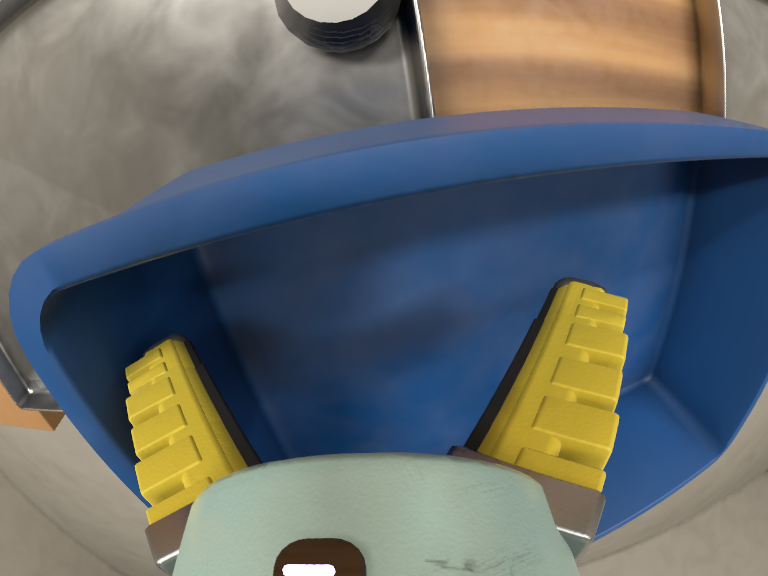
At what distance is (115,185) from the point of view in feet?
0.72

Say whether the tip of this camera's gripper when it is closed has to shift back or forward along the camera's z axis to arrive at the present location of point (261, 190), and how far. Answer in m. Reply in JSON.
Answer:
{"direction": "back", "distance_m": 0.053}

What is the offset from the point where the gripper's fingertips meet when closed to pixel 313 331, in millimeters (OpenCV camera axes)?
(-38, 7, 107)

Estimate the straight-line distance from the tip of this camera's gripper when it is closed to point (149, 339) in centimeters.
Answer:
8.4

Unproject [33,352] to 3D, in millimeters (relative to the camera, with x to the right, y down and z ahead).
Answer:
(-91, 17, 66)

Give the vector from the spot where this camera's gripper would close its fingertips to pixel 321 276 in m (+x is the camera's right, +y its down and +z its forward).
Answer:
(-0.031, -0.025, 0.092)

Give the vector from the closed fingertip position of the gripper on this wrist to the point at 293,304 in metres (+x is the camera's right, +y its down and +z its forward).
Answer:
(-0.048, -0.009, 0.096)

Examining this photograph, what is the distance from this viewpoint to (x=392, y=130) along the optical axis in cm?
14.0

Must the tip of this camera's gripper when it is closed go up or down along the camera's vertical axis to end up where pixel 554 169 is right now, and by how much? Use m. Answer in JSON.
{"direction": "up", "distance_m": 0.044}

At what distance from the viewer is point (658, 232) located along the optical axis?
24.4cm

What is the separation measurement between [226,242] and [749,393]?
399 mm

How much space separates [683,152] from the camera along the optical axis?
76 mm

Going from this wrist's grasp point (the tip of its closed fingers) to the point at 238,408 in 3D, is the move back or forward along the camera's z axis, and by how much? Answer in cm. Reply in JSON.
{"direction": "forward", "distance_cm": 8.3}

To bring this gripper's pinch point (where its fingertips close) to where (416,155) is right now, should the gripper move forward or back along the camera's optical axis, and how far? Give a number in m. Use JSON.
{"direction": "back", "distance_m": 0.051}

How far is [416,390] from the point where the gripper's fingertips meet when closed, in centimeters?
15.8

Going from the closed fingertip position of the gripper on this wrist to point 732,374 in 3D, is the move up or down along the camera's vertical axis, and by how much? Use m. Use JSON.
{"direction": "down", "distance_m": 0.054}

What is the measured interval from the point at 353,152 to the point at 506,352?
0.761 ft

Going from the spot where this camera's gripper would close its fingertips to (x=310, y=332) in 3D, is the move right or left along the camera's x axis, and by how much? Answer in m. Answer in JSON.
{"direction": "left", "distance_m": 0.040}

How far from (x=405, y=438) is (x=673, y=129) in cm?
27.4

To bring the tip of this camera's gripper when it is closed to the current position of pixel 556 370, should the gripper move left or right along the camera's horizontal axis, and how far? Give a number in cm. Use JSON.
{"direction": "right", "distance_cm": 4.0}
